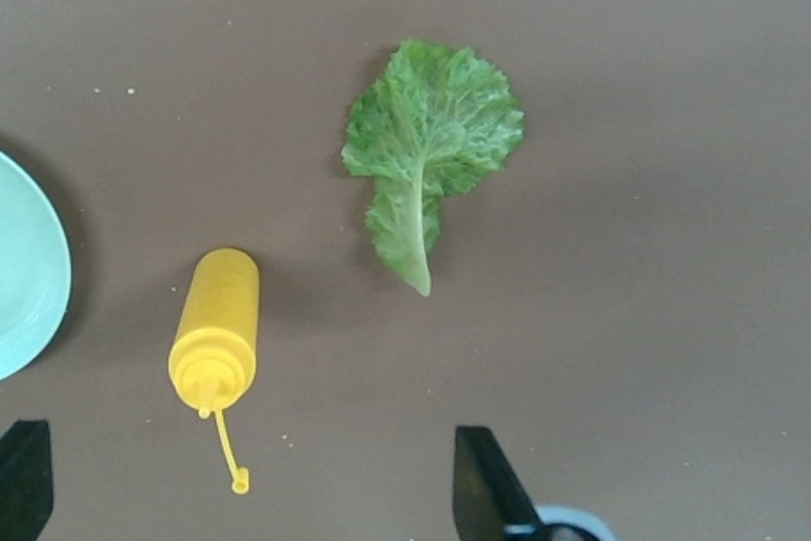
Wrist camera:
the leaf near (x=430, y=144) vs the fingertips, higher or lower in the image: higher
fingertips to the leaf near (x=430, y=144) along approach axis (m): 0.311
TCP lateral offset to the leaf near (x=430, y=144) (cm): right by 9.9
